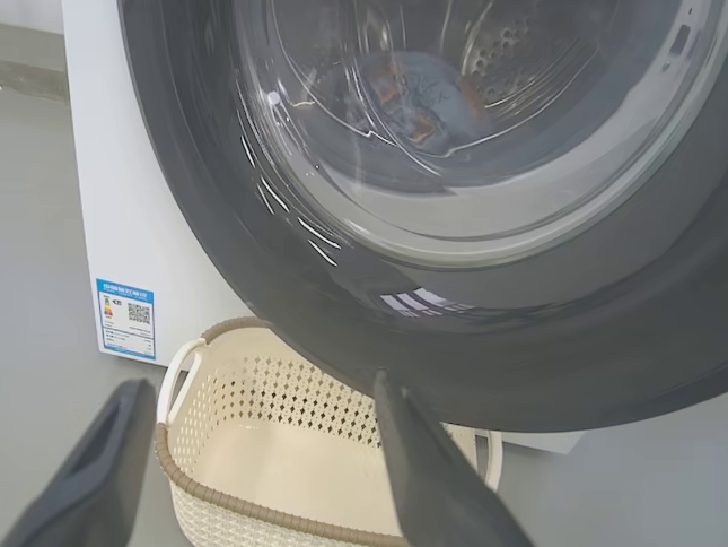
depth at the spot at x=43, y=451 (centimeters): 52.7
z offset the spot at x=18, y=176 from the spot at x=130, y=63 (centimeters): 47.5
the spot at x=34, y=246 camera range (centimeters): 76.5
the spot at x=49, y=242 vs the spot at x=156, y=537 nearer: spot at x=156, y=537
sensor-to-spot at x=10, y=192 distance (centimeters): 84.1
range the spot at x=18, y=176 to the spot at x=10, y=192 (centimeters): 4.9
